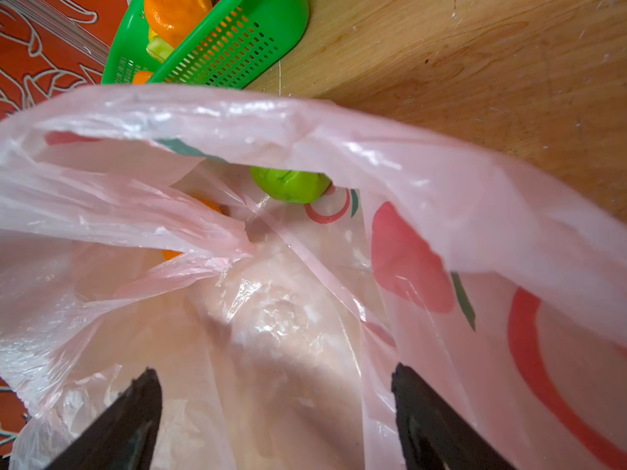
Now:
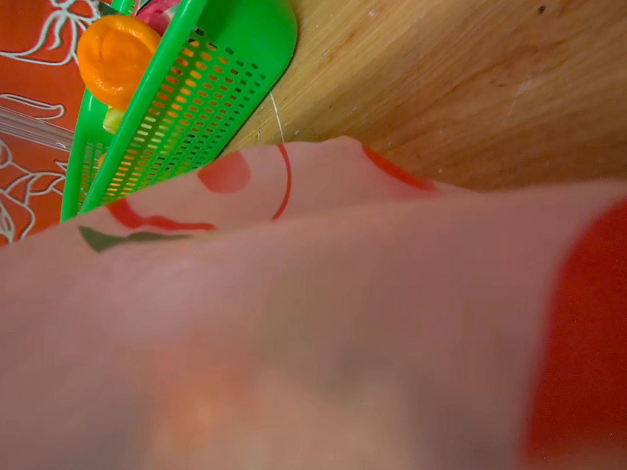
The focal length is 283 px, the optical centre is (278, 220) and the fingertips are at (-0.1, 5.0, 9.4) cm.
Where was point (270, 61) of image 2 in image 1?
[283, 39]
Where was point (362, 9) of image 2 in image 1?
[350, 22]
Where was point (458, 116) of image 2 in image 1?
[375, 109]
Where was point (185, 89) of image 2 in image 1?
[220, 42]
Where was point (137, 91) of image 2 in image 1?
[189, 36]
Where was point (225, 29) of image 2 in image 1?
[257, 8]
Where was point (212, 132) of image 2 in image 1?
[231, 78]
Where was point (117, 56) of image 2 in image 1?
[174, 0]
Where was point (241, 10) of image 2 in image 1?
out of view
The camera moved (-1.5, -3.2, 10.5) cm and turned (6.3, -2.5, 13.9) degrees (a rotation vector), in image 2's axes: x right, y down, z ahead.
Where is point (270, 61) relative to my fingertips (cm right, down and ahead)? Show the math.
In image 1: (283, 39)
Lens distortion: small, but non-square pixels can throw off triangulation
Estimated depth ~ 21.7 cm
Right of the camera ~ -0.6 cm
Down from the camera ~ -11.4 cm
Offset = (right, down, depth) - fingertips = (-0.6, -11.4, 21.7) - (-0.1, 5.0, 9.4) = (-0.5, -16.4, 12.3) cm
Is that point where the fingertips would close? no
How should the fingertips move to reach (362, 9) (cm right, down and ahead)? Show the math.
In image 1: (350, 22)
Lens distortion: small, but non-square pixels can throw off triangulation
Estimated depth ~ 18.8 cm
Right of the camera ~ 5.7 cm
Down from the camera ~ -13.2 cm
Offset = (right, down, depth) - fingertips = (5.7, -13.2, 18.8) - (-0.1, 5.0, 9.4) = (5.8, -18.2, 9.4) cm
Is that point where the fingertips would close? no
